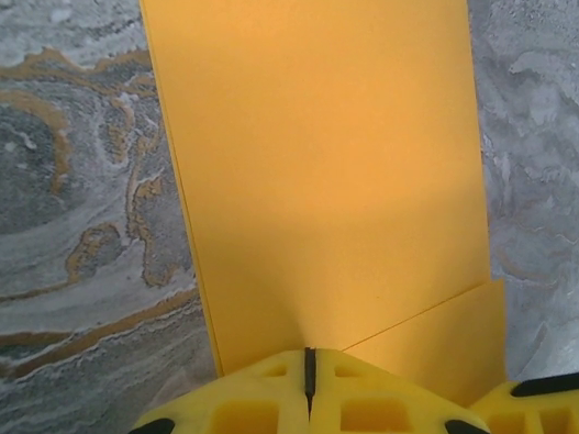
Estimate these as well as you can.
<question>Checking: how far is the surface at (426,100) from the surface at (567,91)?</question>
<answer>Looks like 9.3cm.</answer>
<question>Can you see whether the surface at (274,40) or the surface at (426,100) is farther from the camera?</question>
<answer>The surface at (426,100), by depth.</answer>
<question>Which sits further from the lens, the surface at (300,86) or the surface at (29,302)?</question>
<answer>Probably the surface at (300,86).</answer>
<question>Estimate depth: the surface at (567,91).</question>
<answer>I'd say 16.8cm.</answer>
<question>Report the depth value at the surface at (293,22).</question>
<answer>9.0cm, roughly.</answer>
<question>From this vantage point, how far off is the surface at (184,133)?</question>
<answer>Approximately 7.8cm.</answer>
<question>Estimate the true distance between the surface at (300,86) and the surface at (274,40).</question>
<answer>Estimated: 1.1cm.</answer>
